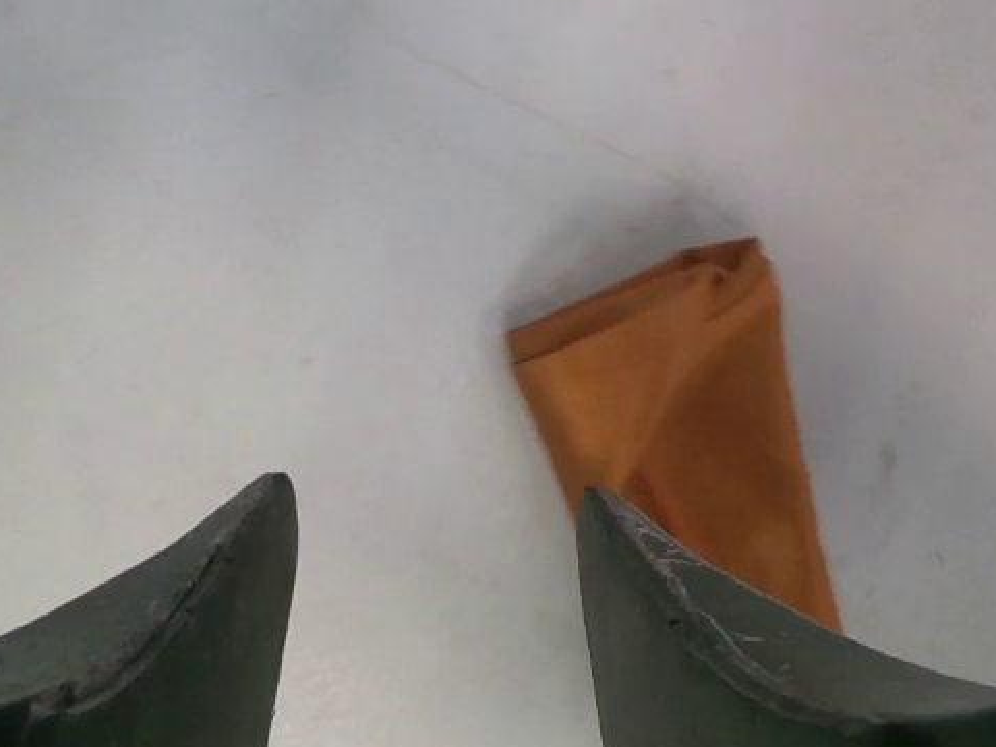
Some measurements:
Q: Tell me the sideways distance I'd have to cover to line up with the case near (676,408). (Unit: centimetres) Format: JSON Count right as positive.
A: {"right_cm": 7.4}
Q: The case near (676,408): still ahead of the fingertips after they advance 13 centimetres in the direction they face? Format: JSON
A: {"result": false}
